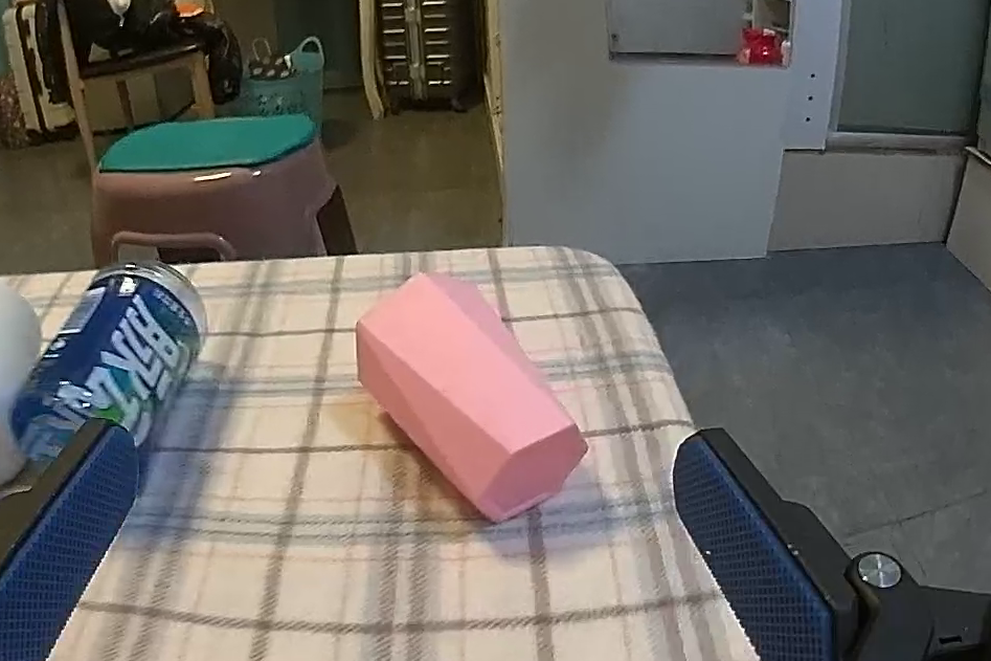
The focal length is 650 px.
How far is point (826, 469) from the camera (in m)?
0.791
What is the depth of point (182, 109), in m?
2.579
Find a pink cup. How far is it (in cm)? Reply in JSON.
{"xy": [468, 397], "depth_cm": 23.5}
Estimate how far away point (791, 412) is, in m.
0.909
